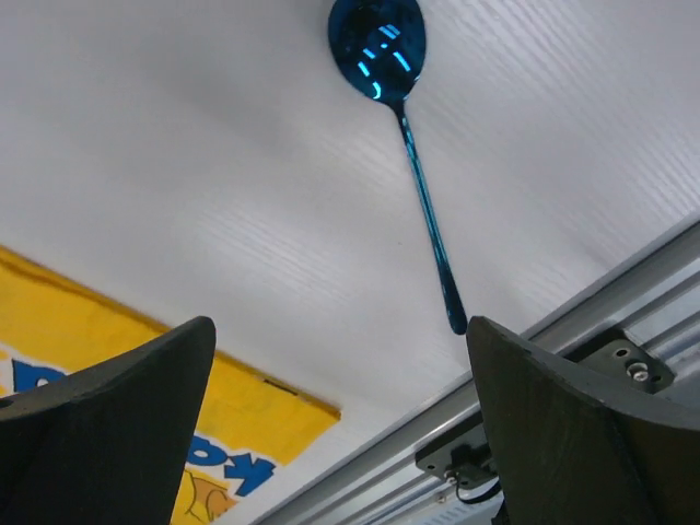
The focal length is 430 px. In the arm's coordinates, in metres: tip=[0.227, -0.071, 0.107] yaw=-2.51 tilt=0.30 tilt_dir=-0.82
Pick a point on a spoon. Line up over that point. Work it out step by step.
Spoon: pixel (375, 35)
Going straight down, the gripper lands at: (348, 203)
Gap right in the picture ≈ 0.010 m
Gap up in the picture ≈ 0.083 m
Picture right, in the arm's axes = (cos(yaw), sin(yaw)) = (cos(-2.51), sin(-2.51)) = (-0.807, -0.590)
Picture up, in the arm's axes = (-sin(yaw), cos(yaw)) = (0.590, -0.807)
Move = gap right × picture right + gap up × picture up = 0.010 × (-0.807, -0.590) + 0.083 × (0.590, -0.807) = (0.041, -0.073) m
Target = tip + move = (0.227, -0.071) + (0.041, -0.073) = (0.268, -0.144) m
Distance to move = √(0.041² + (-0.073)²) = 0.084 m
Lined up already (within 0.02 m)? 0.084 ≥ 0.02, so no
